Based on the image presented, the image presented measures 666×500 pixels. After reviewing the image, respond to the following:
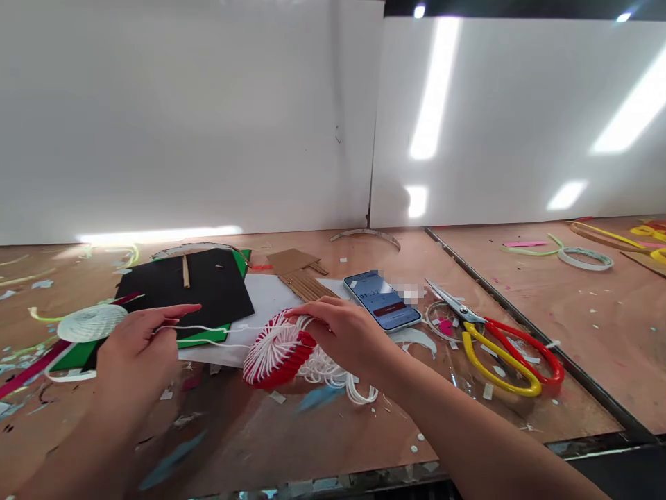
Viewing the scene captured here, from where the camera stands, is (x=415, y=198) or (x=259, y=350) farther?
(x=415, y=198)

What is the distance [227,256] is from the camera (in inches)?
21.46

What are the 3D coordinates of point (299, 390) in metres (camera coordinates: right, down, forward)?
(-0.040, 0.224, 0.264)

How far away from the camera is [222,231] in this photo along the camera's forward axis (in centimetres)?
64.0

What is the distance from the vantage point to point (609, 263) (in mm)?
458

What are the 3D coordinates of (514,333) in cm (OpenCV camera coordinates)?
(27.0, 16.3, 31.0)

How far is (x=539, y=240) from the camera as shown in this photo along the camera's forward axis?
0.56m

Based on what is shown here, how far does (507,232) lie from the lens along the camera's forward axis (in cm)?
60.6

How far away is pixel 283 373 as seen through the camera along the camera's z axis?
23.1 cm

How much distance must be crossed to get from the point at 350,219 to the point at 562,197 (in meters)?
0.62

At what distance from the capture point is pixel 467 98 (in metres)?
0.43

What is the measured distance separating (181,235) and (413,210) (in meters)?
0.67

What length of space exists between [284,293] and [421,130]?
1.713 feet

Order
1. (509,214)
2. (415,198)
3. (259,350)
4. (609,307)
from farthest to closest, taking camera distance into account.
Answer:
(509,214)
(415,198)
(609,307)
(259,350)

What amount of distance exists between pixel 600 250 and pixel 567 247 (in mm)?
93

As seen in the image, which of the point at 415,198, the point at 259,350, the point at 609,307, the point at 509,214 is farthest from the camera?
the point at 509,214

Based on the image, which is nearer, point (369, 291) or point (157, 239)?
point (369, 291)

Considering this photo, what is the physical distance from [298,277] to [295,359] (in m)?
0.23

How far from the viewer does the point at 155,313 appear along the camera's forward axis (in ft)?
0.77

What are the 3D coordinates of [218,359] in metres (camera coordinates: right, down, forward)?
(-0.156, 0.197, 0.304)

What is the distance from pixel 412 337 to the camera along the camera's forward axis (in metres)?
0.32

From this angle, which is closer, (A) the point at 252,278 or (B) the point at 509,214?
(A) the point at 252,278

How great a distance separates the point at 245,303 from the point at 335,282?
0.17m
